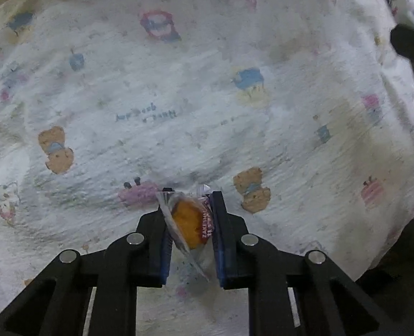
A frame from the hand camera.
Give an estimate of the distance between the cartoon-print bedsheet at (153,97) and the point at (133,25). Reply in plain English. The real-world distance between the cartoon-print bedsheet at (153,97) and the point at (133,25) is approximately 0.051 m.
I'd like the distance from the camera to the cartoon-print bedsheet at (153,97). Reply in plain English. The estimated depth of the cartoon-print bedsheet at (153,97) from the camera is 0.118 m.
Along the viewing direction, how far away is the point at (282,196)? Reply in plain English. The range from the camera to the point at (282,196) is 0.130 m.
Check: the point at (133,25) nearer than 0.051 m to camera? No.
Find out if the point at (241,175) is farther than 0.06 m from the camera Yes.
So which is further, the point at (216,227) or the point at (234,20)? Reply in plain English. Between the point at (216,227) and the point at (234,20), the object deeper in the scene is the point at (234,20).
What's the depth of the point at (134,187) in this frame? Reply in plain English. The point at (134,187) lies at roughly 0.118 m from the camera.
